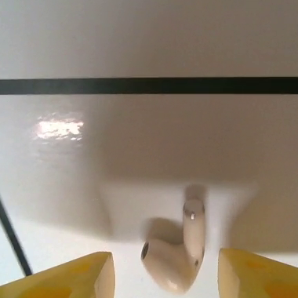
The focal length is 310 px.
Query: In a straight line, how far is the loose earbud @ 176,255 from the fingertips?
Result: 0.6 centimetres
